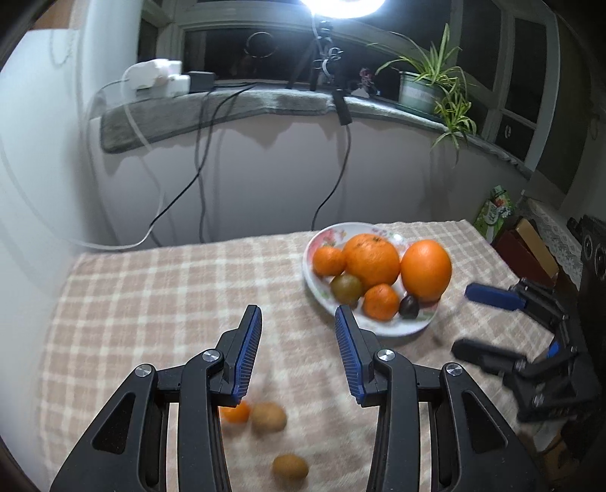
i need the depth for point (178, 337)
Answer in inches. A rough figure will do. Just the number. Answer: 8
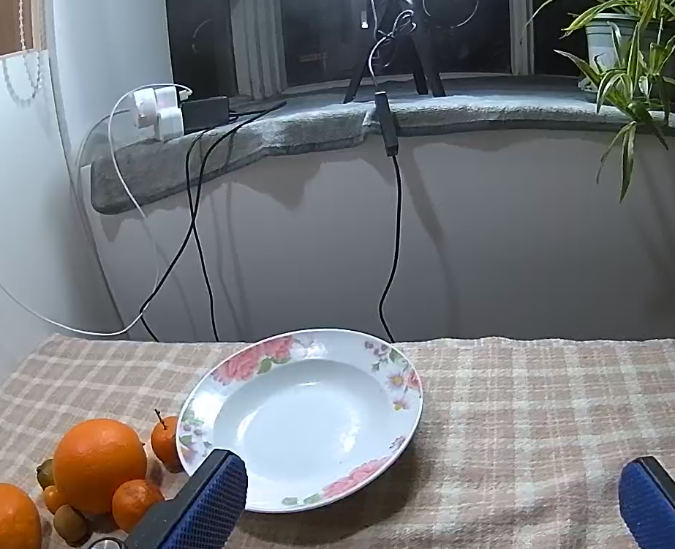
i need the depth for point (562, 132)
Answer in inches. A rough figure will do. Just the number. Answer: 16
